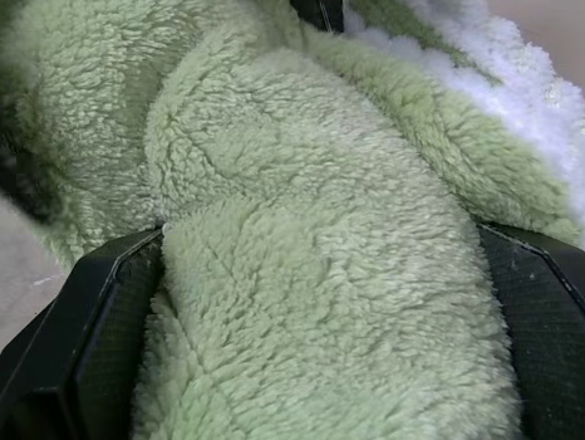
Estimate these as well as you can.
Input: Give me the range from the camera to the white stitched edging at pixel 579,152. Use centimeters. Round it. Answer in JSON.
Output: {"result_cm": 9}
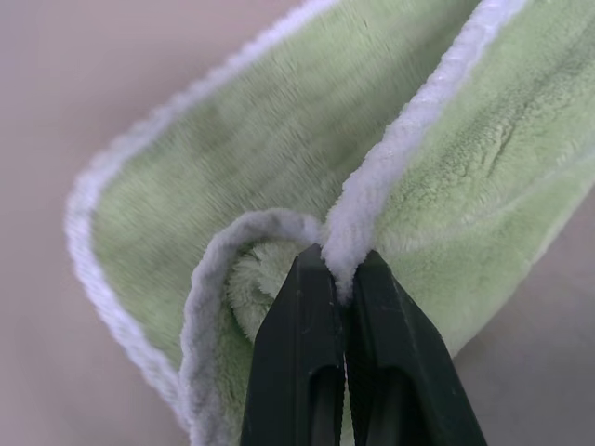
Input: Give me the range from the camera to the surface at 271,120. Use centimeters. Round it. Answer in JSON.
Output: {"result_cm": 15}
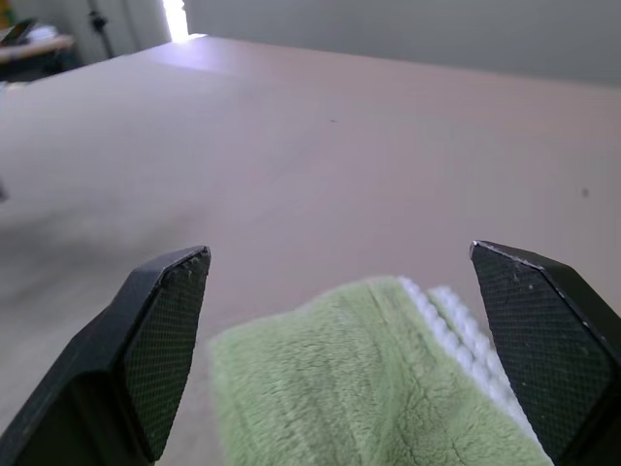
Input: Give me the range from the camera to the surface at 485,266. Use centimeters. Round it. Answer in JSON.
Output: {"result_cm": 10}
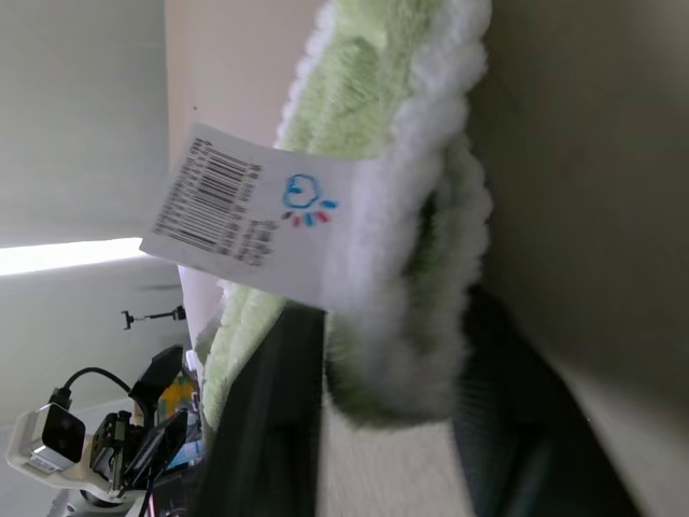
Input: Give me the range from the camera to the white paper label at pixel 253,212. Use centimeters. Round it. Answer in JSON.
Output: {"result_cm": 9}
